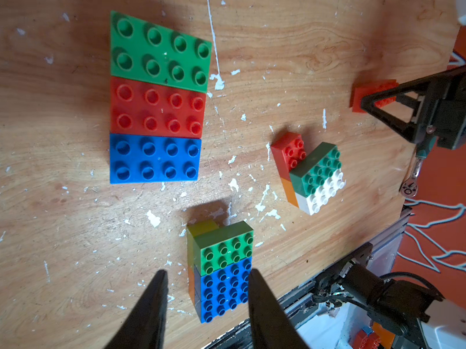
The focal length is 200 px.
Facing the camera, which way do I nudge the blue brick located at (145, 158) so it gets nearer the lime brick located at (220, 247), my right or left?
Left.
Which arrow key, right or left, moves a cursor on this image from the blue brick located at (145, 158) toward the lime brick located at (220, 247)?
Right.
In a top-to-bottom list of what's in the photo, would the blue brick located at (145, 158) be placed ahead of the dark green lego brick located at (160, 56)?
No.
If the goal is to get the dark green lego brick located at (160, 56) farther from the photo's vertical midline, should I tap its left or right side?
Right.
